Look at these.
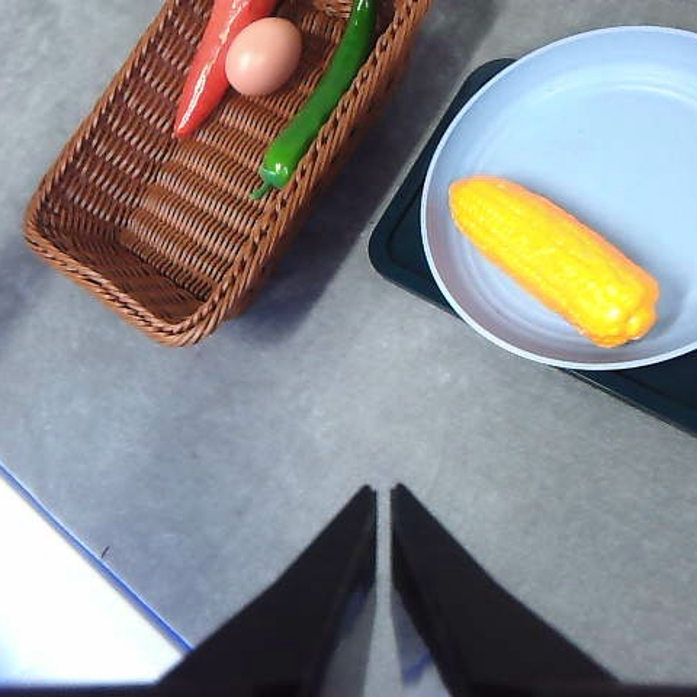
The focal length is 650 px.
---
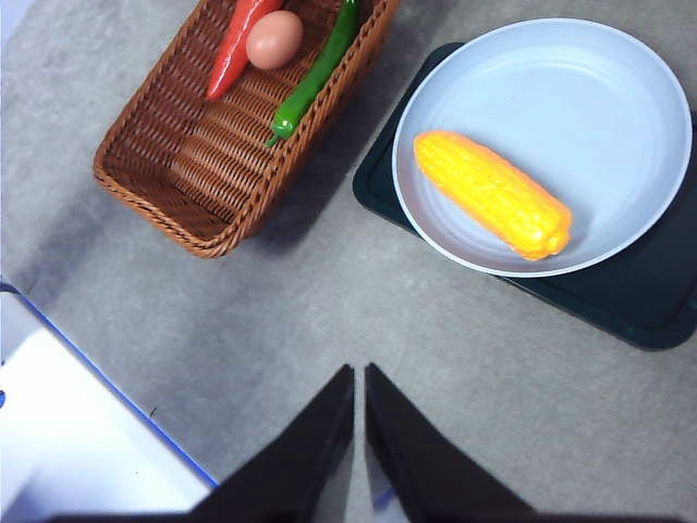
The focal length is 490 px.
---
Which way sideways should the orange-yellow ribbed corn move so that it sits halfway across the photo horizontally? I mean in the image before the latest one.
Left.

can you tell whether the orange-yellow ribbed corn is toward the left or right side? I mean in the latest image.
Right.

